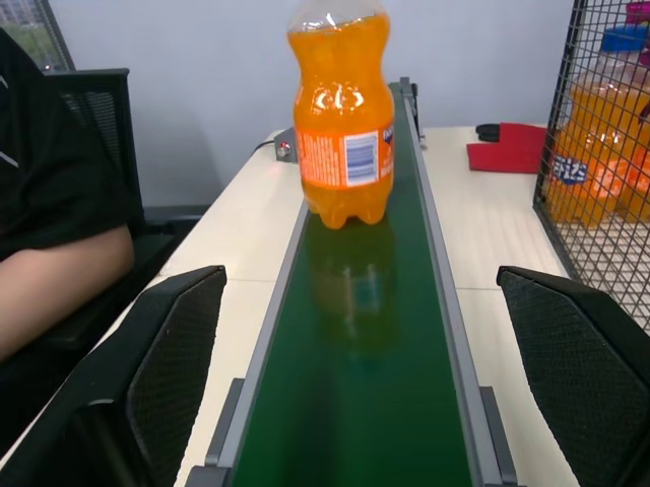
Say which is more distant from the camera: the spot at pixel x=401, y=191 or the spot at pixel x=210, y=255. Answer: the spot at pixel x=210, y=255
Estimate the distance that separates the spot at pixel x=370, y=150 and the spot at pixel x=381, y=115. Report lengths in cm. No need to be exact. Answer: 2 cm
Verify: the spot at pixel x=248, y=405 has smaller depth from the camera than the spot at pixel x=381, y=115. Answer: yes
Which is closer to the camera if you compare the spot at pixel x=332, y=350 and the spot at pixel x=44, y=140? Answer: the spot at pixel x=332, y=350
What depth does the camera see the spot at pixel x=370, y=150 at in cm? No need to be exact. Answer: 24 cm
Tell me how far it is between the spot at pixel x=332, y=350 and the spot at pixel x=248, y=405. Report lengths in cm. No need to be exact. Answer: 4 cm
